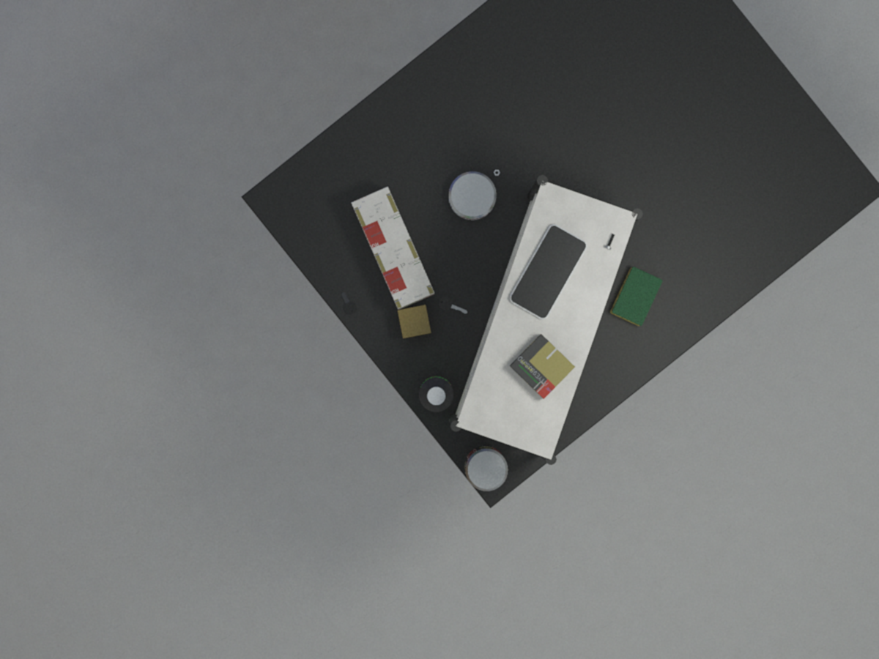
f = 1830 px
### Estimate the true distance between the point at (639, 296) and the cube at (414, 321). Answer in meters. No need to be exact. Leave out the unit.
0.4

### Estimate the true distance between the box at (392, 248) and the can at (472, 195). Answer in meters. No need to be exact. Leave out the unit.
0.2

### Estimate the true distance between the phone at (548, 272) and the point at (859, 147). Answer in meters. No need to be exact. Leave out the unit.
1.4

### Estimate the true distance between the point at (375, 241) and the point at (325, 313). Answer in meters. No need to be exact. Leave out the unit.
0.9

